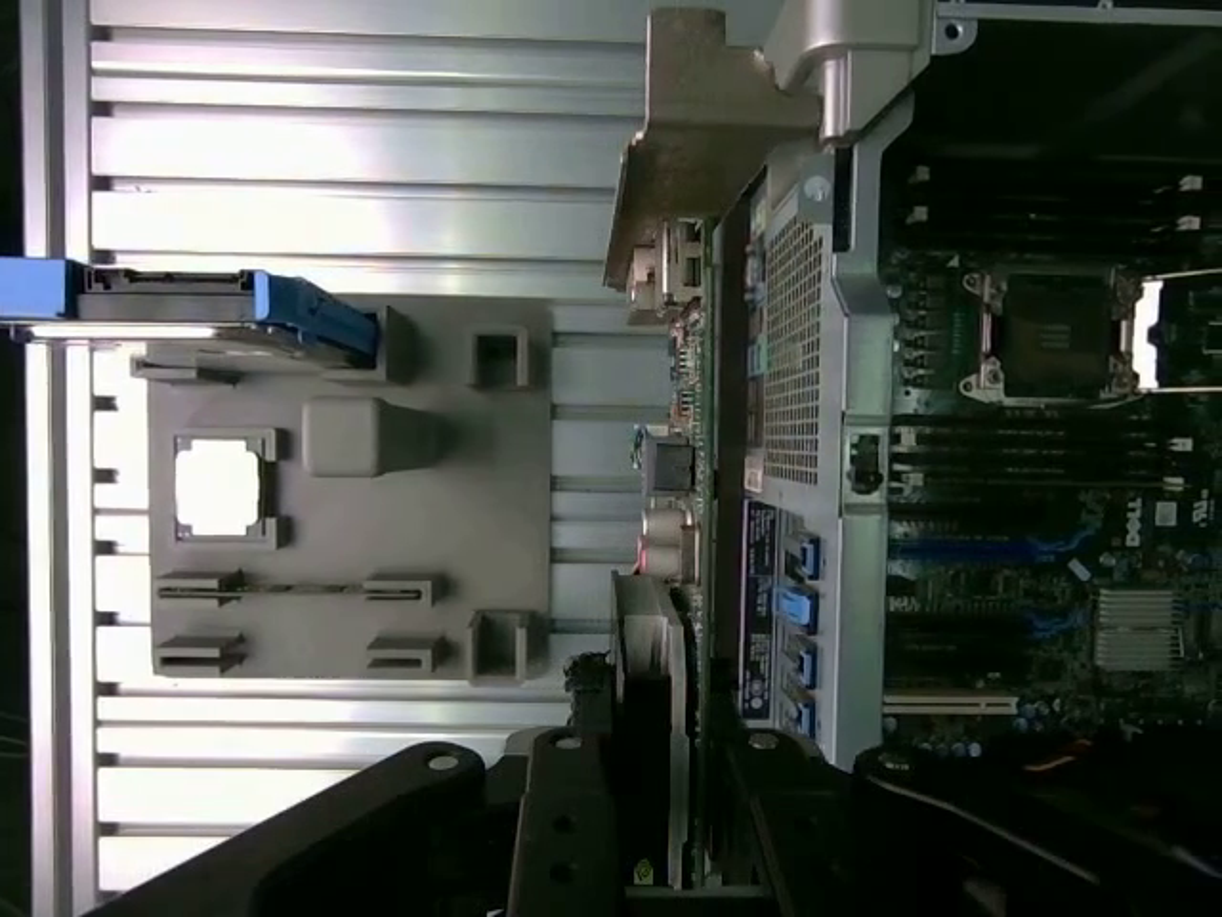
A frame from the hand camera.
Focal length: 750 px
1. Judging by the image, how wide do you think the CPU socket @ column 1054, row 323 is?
around 8.1 cm
